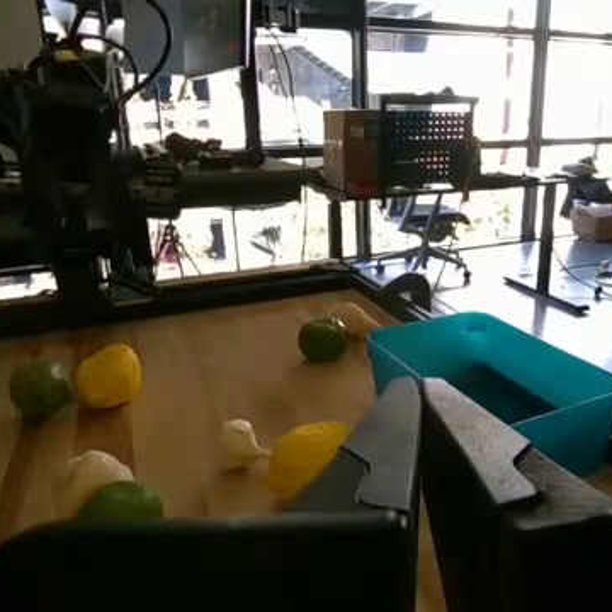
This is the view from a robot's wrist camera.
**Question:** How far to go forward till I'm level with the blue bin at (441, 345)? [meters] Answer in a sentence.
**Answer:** The gripper's remaining advance to be level with the blue bin at (441, 345) is 0.371 m.

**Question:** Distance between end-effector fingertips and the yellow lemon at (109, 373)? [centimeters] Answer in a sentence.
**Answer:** The Euclidean distance from the gripper fingertips to the yellow lemon at (109, 373) is 44.4 cm.

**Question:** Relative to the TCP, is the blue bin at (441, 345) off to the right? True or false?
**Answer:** true

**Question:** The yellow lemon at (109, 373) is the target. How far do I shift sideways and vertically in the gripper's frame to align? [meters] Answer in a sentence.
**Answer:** To center the yellow lemon at (109, 373) on the tool axis, the gripper moves 0.242 m to the left and 0.167 m down.

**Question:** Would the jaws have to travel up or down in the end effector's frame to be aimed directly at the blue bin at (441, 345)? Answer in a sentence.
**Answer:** In the gripper's frame, pointing straight at the blue bin at (441, 345) requires the gripper to move down.

